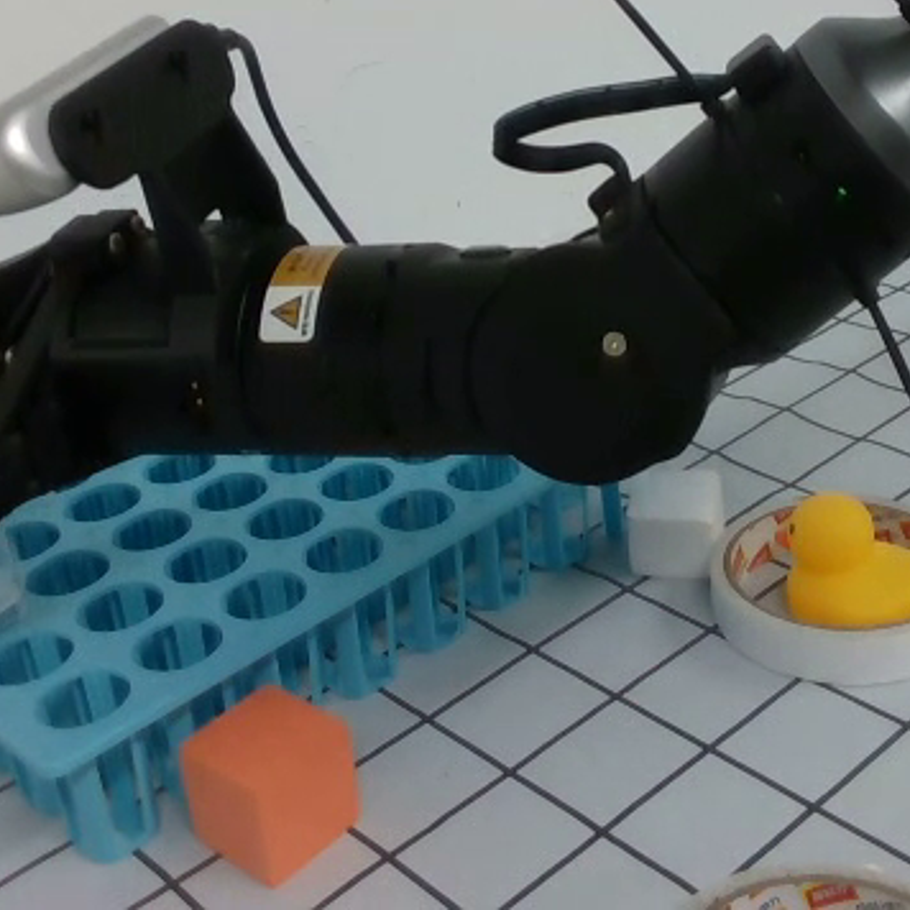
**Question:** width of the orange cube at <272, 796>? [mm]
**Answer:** Best guess: 52 millimetres.

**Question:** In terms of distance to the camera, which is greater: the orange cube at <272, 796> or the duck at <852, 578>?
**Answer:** I think the duck.

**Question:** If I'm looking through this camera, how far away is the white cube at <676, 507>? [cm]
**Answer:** Estimated at 56.8 centimetres.

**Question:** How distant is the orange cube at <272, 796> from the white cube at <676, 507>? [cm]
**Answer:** About 19.3 centimetres, straight-line.

